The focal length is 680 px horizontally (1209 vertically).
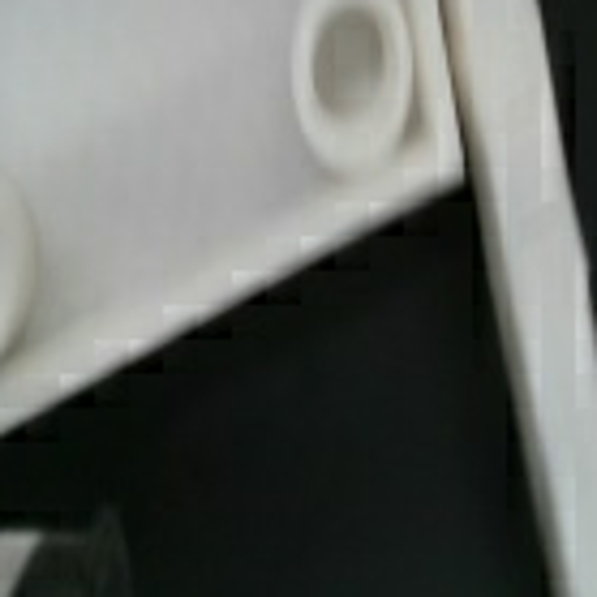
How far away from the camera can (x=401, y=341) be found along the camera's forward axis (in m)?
0.22

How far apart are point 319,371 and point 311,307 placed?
0.041 feet

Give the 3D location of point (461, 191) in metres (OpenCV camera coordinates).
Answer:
(0.052, -0.019, 0.214)

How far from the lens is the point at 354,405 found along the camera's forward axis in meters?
0.22

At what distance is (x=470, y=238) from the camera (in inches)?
8.52

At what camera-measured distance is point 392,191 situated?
18.6 cm

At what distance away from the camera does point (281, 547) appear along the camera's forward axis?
23.0 centimetres

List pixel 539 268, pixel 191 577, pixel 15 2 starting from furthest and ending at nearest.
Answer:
pixel 191 577
pixel 15 2
pixel 539 268

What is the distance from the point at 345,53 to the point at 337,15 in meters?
0.01

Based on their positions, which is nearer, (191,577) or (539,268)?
(539,268)

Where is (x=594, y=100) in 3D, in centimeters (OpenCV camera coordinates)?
(9.5, -3.6, 20.9)

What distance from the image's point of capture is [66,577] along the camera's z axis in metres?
0.08

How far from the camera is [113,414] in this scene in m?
0.23

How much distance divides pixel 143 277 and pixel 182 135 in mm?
28

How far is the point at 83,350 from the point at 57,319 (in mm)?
17

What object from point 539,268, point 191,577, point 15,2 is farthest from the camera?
point 191,577

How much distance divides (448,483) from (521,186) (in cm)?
6.9

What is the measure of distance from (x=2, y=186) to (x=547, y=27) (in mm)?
168

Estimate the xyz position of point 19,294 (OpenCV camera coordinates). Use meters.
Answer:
(-0.080, -0.001, 0.208)

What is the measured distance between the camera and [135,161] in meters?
0.21

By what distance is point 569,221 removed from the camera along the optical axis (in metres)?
0.19

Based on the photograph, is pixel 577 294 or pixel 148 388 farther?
pixel 148 388

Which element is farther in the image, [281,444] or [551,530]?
[281,444]
